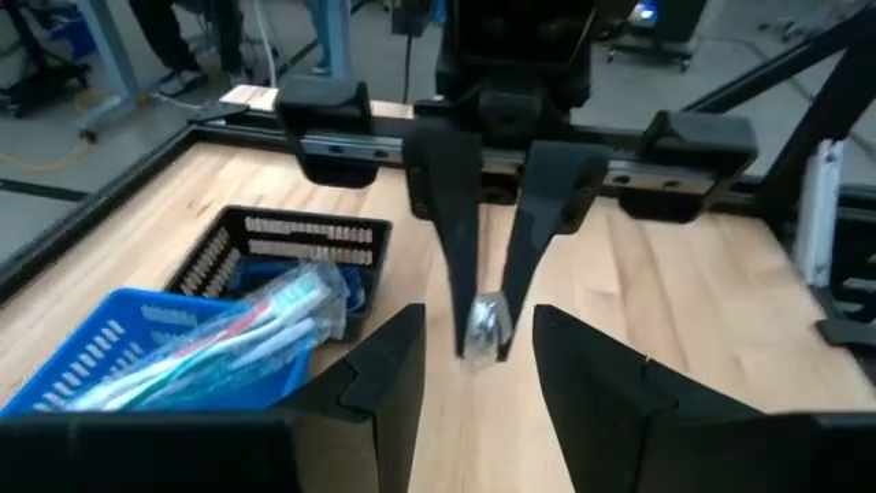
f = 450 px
Turned upside down by a half turn, would the image show the blue bin near column 138, row 317 in its left half?
Answer:
no
With sorted(objs, key=lambda o: -o.x), would the black bin near column 263, row 233 appear before or after a detection at the image's centre column?
Answer:
after
